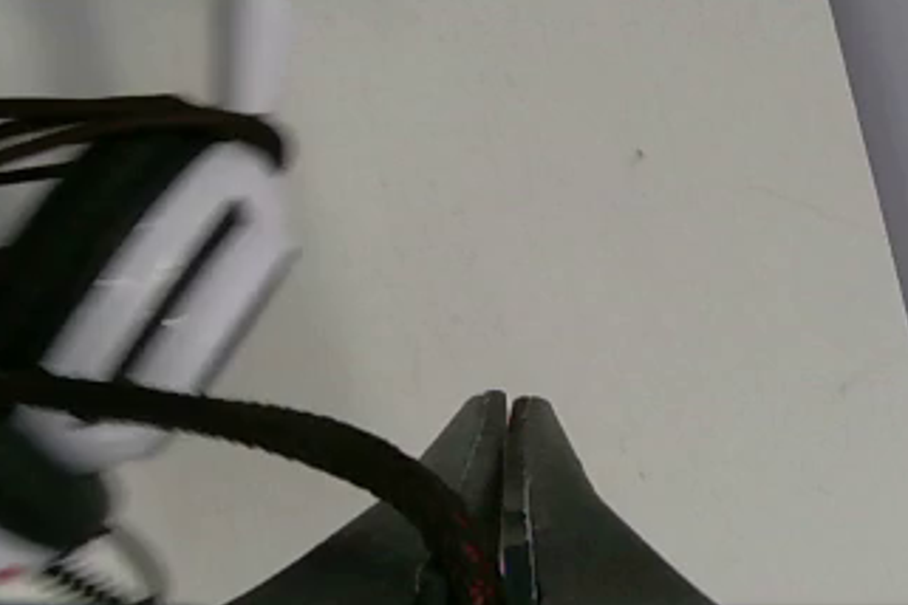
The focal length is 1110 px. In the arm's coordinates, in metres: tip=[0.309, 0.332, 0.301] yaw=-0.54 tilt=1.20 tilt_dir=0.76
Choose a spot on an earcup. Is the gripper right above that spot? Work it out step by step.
Earcup: at (63, 250)
Spot straight below the gripper: (65, 495)
Error right in the picture ≈ -0.037 m
Error up in the picture ≈ 0.044 m
Picture right, in the arm's axes = (cos(yaw), sin(yaw)) = (cos(-0.54), sin(-0.54)) = (0.858, -0.514)
Picture up, in the arm's axes = (-sin(yaw), cos(yaw)) = (0.514, 0.858)
Move = error right * picture right + error up * picture up = -0.037 * (0.858, -0.514) + 0.044 * (0.514, 0.858) = (-0.009, 0.057) m
Goal = tip + move = (0.309, 0.332) + (-0.009, 0.057) = (0.300, 0.389) m
Distance to move = sqrt((-0.009)^2 + 0.057^2) = 0.058 m
Lined up (within 0.02 m)? 0.058 >= 0.02, so no
